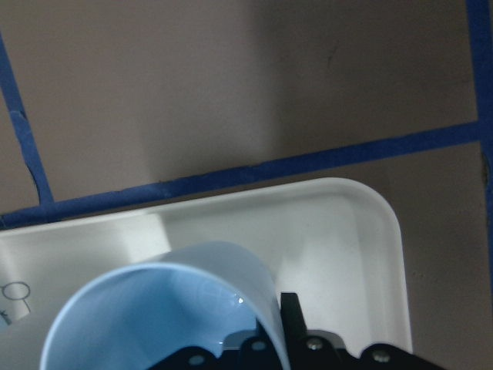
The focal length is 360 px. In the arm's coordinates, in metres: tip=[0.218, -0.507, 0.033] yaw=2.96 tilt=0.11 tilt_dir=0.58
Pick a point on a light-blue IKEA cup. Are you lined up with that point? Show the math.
Light-blue IKEA cup: at (206, 292)
Spot straight below the gripper: (277, 274)
Gap right in the picture ≈ -0.038 m
Gap up in the picture ≈ -0.004 m
Picture right, in the arm's axes = (cos(yaw), sin(yaw)) = (cos(2.96), sin(2.96)) = (-0.984, 0.181)
Picture up, in the arm's axes = (-sin(yaw), cos(yaw)) = (-0.181, -0.984)
Move = gap right · picture right + gap up · picture up = -0.038 · (-0.984, 0.181) + (-0.004) · (-0.181, -0.984) = (0.038, -0.003) m
New position = tip + move = (0.218, -0.507) + (0.038, -0.003) = (0.256, -0.510) m
Length of the move = √(0.038² + (-0.003)²) = 0.038 m
Lined up (within 0.02 m)? 0.038 ≥ 0.02, so no
